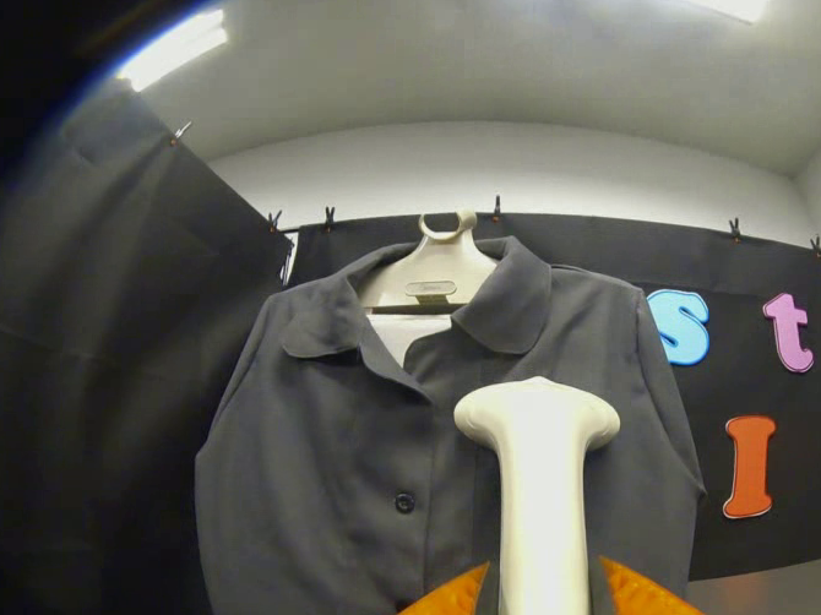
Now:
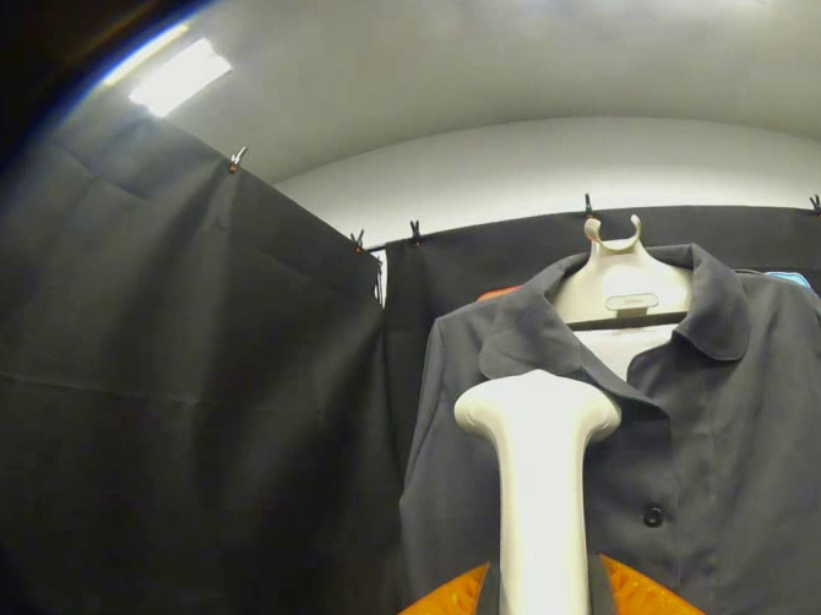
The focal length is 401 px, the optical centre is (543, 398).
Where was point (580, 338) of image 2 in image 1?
[372, 320]
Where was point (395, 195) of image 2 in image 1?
[318, 181]
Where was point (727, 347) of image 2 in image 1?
[513, 340]
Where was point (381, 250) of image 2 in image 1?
[294, 232]
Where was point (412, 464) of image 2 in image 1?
[214, 427]
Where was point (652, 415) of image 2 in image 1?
[414, 401]
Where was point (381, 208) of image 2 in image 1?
[302, 193]
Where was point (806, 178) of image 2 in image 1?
[738, 203]
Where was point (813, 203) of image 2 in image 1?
[731, 226]
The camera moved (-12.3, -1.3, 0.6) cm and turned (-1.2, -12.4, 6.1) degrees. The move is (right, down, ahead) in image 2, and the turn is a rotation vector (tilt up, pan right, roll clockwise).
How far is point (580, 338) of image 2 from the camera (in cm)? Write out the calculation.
Same point in image 1: (372, 320)
Lens distortion: too large to triangulate
Estimated depth: about 36.3 cm
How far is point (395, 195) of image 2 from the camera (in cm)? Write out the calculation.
Same point in image 1: (318, 181)
Lens distortion: too large to triangulate
Estimated depth: about 181.7 cm
